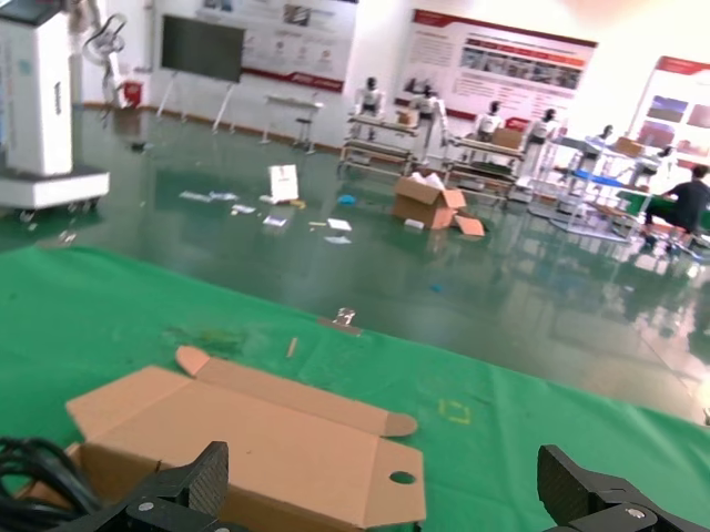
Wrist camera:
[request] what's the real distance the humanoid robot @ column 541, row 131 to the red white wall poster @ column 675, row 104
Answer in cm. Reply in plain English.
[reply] About 163.0 centimetres, straight-line.
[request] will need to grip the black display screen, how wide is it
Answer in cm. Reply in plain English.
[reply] Around 69.1 centimetres, I'd say.
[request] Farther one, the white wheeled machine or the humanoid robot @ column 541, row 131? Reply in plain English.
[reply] The humanoid robot is the farther one.
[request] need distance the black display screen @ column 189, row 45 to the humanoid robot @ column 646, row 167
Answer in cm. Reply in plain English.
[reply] They're about 647.7 centimetres apart.
